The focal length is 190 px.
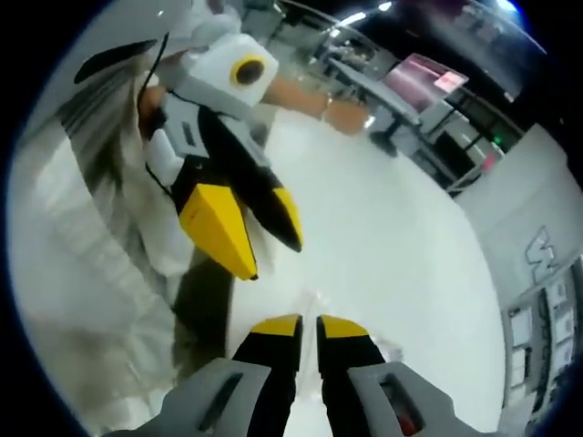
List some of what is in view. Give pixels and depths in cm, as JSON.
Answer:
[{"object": "bag", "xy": [392, 350], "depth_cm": 16.4}]

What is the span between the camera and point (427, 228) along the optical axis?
1.218 feet

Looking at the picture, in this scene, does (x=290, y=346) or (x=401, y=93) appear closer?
(x=290, y=346)

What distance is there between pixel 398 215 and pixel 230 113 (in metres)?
0.312

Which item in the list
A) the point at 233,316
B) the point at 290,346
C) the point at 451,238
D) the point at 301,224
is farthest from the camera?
the point at 451,238

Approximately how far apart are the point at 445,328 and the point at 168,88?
18.16 inches

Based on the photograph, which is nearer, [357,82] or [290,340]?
[290,340]

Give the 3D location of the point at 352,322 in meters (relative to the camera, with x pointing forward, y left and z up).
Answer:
(0.094, -0.026, -0.053)

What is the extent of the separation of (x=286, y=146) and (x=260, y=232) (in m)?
0.158

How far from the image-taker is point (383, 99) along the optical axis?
395 millimetres

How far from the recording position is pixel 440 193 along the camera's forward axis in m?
0.668

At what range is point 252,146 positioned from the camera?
147 millimetres

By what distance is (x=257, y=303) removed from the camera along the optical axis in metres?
0.136

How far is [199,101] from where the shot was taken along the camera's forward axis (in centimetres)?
10.2

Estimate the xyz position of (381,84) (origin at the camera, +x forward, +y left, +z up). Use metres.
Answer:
(0.581, -0.314, 0.580)

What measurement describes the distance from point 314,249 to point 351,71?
62.6 cm

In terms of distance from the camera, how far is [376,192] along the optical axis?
323mm

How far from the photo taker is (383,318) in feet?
0.602
